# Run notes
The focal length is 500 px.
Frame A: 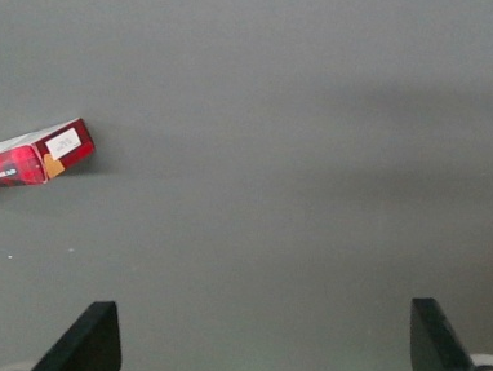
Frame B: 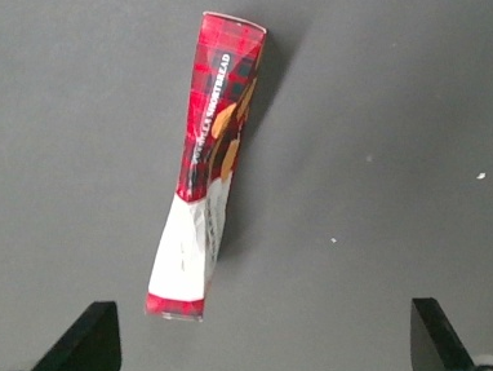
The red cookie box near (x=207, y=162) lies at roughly 339mm from the camera.
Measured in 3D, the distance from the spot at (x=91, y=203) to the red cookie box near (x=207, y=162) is 161mm.
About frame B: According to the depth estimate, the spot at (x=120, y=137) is 437mm from the camera.
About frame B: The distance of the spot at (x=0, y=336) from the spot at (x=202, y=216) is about 265mm.
